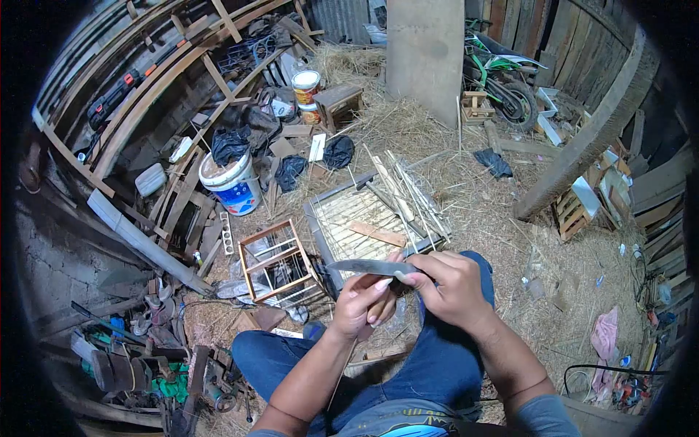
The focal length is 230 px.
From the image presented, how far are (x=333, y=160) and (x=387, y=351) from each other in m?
1.013

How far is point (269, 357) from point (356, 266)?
0.381 m

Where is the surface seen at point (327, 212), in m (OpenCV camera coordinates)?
(-0.104, -0.040, 0.756)

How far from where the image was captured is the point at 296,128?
144.7 cm

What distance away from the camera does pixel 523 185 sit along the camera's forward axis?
3.302 ft

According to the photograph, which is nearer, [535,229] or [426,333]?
[426,333]

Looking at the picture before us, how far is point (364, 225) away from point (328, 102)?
33.92 inches

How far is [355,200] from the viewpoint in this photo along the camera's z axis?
75.9 cm

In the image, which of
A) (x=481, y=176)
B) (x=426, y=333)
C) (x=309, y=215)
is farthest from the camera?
(x=481, y=176)

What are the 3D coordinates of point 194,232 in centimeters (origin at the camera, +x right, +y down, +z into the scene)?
(-97.5, 4.4, 108.3)

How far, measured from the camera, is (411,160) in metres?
1.215

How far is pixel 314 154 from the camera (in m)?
1.304

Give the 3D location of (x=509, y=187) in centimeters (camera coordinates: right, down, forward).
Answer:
(83.7, -20.5, 102.5)

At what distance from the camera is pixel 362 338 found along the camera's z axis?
31.8cm

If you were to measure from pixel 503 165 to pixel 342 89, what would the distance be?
105.6 cm

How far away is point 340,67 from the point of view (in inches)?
61.68

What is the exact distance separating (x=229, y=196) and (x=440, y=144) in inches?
48.88

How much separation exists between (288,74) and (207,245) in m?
1.477

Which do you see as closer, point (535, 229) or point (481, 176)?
point (535, 229)

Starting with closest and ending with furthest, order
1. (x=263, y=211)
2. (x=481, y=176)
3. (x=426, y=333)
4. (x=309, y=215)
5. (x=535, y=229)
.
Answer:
(x=426, y=333) < (x=309, y=215) < (x=535, y=229) < (x=481, y=176) < (x=263, y=211)

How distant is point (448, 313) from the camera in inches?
10.15

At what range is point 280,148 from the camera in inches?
51.06

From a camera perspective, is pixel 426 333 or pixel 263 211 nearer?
pixel 426 333
